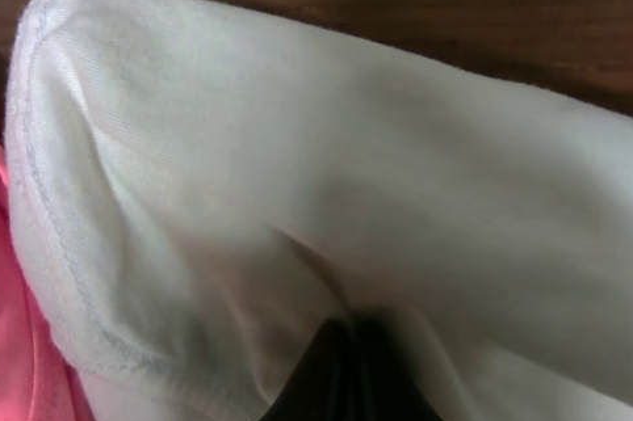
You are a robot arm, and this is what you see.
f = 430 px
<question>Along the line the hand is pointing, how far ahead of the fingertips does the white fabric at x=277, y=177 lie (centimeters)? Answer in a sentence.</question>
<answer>Ignoring sideways offset, the white fabric at x=277, y=177 is ahead of the fingertips along the gripper's pointing direction by 2.5 cm.</answer>
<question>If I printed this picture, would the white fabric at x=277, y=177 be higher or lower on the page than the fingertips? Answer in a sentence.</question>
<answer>The white fabric at x=277, y=177 is higher in the picture.</answer>
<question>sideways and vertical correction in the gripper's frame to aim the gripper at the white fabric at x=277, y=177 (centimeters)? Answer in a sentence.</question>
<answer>The in-plane displacement from the gripper axis to the white fabric at x=277, y=177 amounts to 1.5 cm left and 2.9 cm up.</answer>
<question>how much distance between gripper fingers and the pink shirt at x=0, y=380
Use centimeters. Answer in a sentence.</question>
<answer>Measured at the fingertips, my distance to the pink shirt at x=0, y=380 is 7.3 cm.</answer>
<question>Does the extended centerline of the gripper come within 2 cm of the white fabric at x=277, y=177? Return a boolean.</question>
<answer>False</answer>
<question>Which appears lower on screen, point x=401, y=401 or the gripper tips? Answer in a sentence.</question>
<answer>In the frame, point x=401, y=401 appears lower than the gripper tips.</answer>
